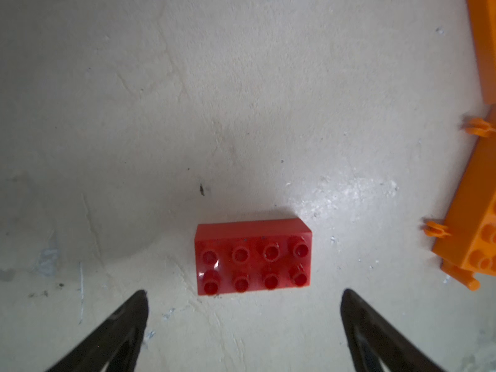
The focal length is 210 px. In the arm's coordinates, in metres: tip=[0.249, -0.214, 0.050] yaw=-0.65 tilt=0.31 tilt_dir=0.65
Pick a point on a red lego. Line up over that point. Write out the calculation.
Red lego: pixel (254, 254)
Where the gripper would land: (238, 275)
Offset right in the picture ≈ 0.008 m
Offset up in the picture ≈ 0.009 m
Picture right, in the arm's axes = (cos(yaw), sin(yaw)) = (cos(-0.65), sin(-0.65)) = (0.796, -0.605)
Picture up, in the arm's axes = (-sin(yaw), cos(yaw)) = (0.605, 0.796)
Move = offset right · picture right + offset up · picture up = 0.008 · (0.796, -0.605) + 0.009 · (0.605, 0.796) = (0.012, 0.002) m
New position = tip + move = (0.249, -0.214) + (0.012, 0.002) = (0.261, -0.212) m
Distance to move = √(0.012² + 0.002²) = 0.012 m
Lined up already (within 0.02 m)? 0.012 < 0.02, so yes
